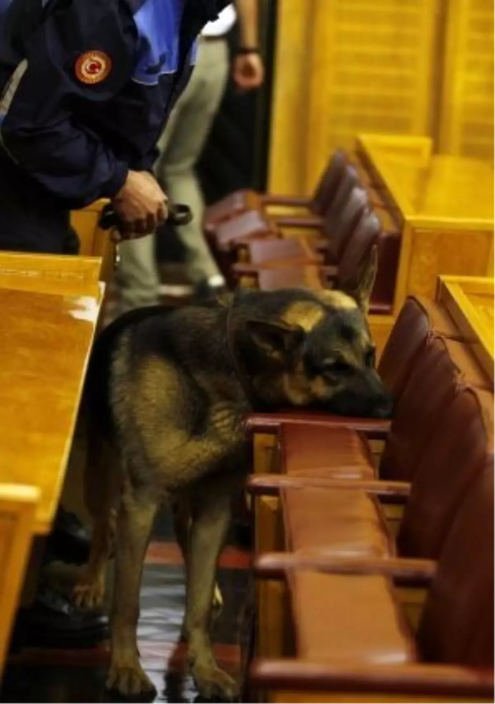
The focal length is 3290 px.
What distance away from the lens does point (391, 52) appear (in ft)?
44.1

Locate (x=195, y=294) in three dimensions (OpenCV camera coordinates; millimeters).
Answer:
(-207, -227, 13055)

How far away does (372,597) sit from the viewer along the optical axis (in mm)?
4328

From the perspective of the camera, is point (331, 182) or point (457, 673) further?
point (331, 182)

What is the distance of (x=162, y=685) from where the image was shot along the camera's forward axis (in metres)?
6.74

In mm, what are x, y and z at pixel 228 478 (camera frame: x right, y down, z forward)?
(-38, 254, 6594)

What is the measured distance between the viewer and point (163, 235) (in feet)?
49.3

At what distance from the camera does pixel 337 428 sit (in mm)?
5879

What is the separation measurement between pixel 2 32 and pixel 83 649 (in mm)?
1430

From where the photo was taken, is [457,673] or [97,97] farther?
[97,97]

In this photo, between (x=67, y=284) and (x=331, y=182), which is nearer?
(x=67, y=284)

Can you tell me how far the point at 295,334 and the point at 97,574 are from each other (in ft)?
4.86

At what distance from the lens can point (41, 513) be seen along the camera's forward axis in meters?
3.70

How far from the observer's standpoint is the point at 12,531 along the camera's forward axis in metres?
3.64

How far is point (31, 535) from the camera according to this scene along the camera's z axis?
12.0 ft

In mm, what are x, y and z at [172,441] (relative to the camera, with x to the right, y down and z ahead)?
(-146, 175, 6395)

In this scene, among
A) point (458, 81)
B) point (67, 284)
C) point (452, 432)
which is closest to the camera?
point (452, 432)

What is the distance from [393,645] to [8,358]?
1.19 meters

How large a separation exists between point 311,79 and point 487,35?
75 centimetres

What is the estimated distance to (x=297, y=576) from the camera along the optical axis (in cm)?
443

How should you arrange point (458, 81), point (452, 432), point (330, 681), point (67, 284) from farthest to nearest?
1. point (458, 81)
2. point (67, 284)
3. point (452, 432)
4. point (330, 681)

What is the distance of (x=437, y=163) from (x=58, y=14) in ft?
14.1

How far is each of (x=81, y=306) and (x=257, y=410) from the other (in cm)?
59
